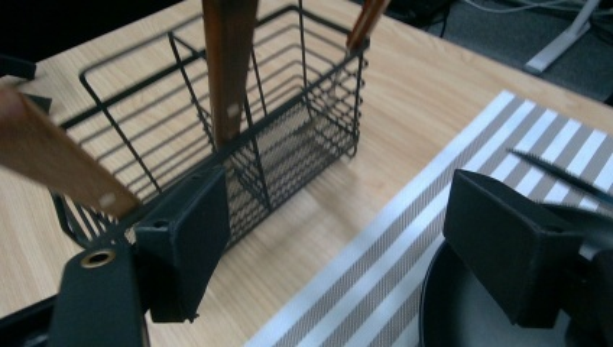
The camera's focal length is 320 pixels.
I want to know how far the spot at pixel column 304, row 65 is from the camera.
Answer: around 28.4 cm
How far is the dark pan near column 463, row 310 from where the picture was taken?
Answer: around 21.5 cm
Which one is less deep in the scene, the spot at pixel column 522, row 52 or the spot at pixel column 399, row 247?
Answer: the spot at pixel column 399, row 247
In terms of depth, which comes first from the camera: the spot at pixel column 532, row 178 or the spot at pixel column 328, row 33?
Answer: the spot at pixel column 532, row 178
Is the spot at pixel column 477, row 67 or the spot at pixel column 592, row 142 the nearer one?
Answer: the spot at pixel column 592, row 142
